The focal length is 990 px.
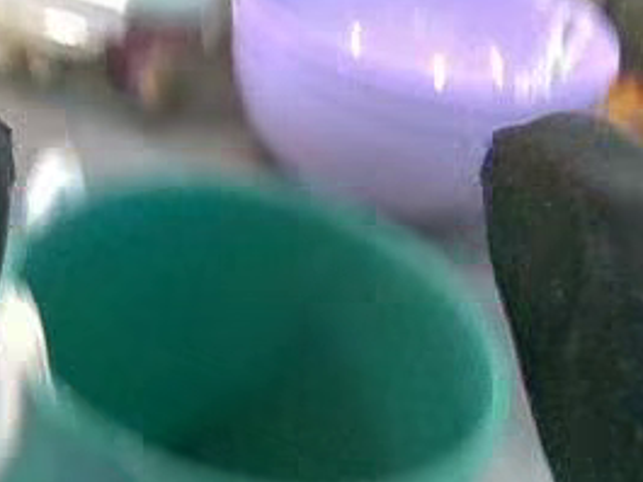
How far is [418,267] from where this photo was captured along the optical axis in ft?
0.644

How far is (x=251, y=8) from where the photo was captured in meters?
0.343

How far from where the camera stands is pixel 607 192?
84 millimetres

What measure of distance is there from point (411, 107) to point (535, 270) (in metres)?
0.231

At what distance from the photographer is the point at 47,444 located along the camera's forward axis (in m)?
0.138

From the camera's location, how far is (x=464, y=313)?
18.6 centimetres

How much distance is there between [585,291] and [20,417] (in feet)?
0.290

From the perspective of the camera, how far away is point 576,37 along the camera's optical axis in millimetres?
377

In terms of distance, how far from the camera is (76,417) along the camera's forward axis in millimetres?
137

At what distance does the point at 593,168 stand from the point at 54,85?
13.53 inches

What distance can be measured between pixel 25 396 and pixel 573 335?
0.082 metres

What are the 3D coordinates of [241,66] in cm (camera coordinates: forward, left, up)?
(35.9, 2.9, 6.4)

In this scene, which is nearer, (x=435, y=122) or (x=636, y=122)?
(x=435, y=122)

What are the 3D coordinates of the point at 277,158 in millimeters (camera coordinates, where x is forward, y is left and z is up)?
(375, 17, 31)

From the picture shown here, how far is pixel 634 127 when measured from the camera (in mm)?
495
